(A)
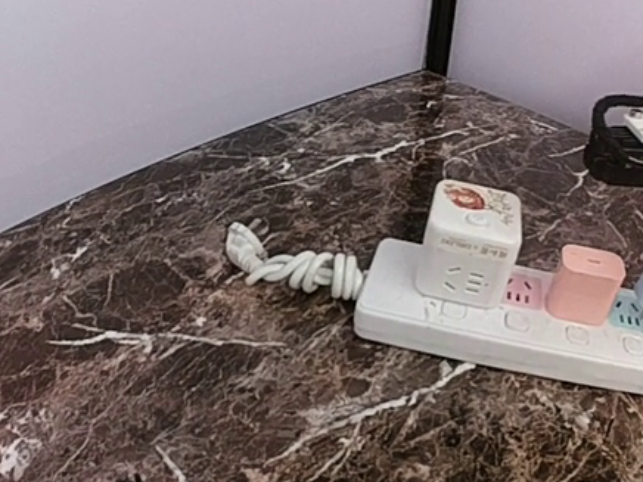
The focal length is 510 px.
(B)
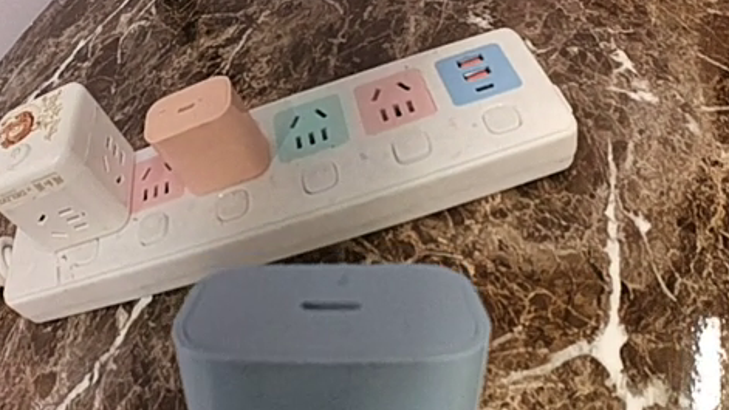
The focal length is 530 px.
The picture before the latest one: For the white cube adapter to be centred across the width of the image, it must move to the left.
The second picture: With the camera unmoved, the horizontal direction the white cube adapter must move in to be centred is right.
